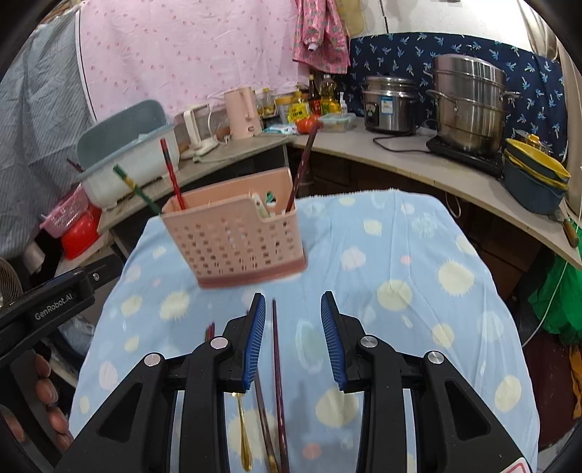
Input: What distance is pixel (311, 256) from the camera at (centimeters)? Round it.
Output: 37 cm
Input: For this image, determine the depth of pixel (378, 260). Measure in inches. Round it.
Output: 13 in
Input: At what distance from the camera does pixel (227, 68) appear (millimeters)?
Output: 819 mm
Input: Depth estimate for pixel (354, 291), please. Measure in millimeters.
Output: 301 mm
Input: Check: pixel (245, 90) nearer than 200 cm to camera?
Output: yes
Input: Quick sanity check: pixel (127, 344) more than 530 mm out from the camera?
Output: no
